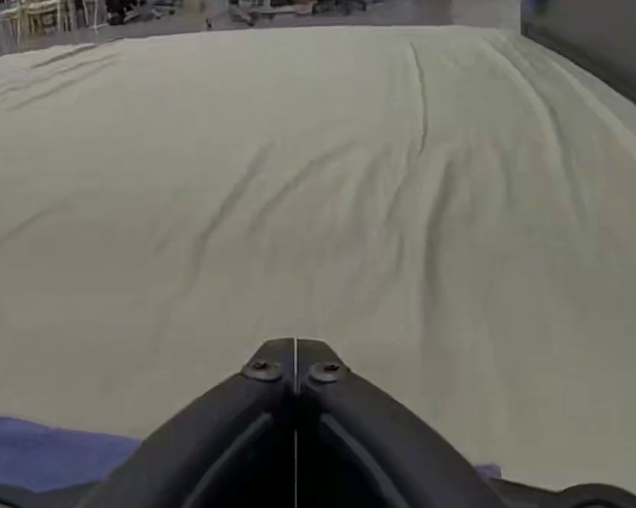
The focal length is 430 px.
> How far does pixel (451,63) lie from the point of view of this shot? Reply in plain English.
The z-distance from the camera to pixel (451,63) is 882 millimetres.
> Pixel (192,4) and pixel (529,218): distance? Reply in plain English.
The segment joining pixel (192,4) and pixel (529,218) has a length of 5328 millimetres.
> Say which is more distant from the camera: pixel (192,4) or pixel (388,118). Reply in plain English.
Between pixel (388,118) and pixel (192,4), the one that lies farther from the camera is pixel (192,4).
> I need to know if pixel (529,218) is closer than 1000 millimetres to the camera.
Yes.
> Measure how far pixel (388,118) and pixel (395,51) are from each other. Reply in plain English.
Going straight from pixel (388,118) to pixel (395,51) covers 422 millimetres.
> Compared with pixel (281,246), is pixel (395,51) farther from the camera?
Yes.
